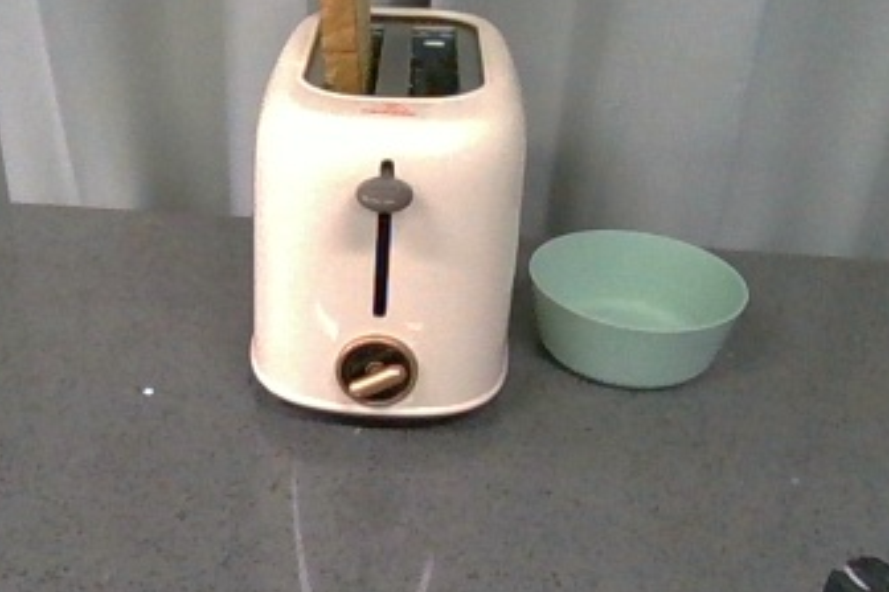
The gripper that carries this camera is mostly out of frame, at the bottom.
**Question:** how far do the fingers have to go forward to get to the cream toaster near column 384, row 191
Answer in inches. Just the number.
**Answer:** 13.7

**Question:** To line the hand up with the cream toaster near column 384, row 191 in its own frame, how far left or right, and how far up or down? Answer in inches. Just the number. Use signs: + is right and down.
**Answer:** [1.1, 3.6]

